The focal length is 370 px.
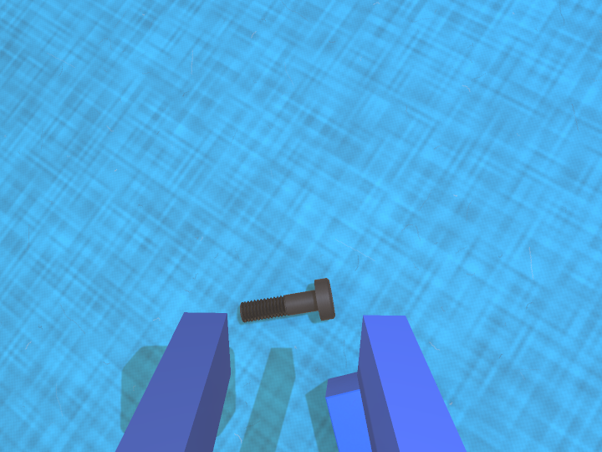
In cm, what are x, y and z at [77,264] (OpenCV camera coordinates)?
(-14.4, 2.5, 23.9)

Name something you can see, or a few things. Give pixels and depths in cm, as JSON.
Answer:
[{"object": "bolt", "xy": [292, 304], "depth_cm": 20.3}]

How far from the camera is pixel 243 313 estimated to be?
207 mm

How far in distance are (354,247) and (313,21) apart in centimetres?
15.6

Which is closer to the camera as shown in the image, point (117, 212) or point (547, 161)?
point (547, 161)

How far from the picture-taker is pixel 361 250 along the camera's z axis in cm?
22.1

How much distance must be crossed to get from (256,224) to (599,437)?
0.216m

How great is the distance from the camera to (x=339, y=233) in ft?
0.737

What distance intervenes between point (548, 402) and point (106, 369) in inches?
9.90

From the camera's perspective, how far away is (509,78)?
23.0 cm

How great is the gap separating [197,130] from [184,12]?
0.091 meters

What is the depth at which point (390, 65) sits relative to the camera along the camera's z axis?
24.0cm

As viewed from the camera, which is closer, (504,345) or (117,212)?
(504,345)

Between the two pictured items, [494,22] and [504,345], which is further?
[494,22]

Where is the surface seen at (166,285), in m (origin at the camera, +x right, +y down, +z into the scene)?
(-0.083, 0.037, 0.231)

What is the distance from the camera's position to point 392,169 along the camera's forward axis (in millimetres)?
228

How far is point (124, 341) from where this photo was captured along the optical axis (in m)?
0.227

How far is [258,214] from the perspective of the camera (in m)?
0.232
